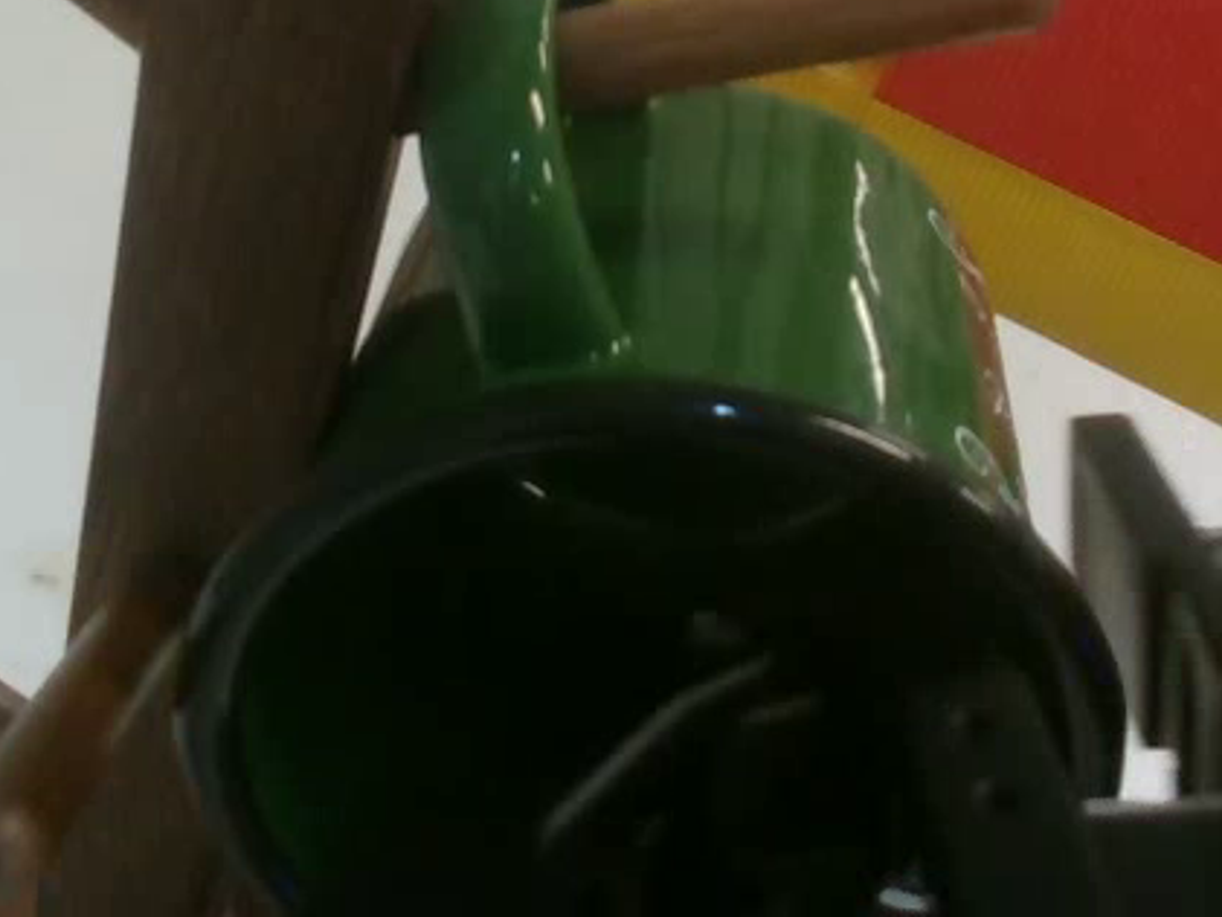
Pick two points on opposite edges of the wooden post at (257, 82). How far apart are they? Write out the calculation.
True size ≈ 2.3 cm
Edge pixels: (143, 68), (396, 100)
Size in pixels = √((396 - 143)² + (100 - 68)²) = 255 px
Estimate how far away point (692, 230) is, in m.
0.174
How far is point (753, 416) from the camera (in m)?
0.152
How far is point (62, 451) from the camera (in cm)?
46.4
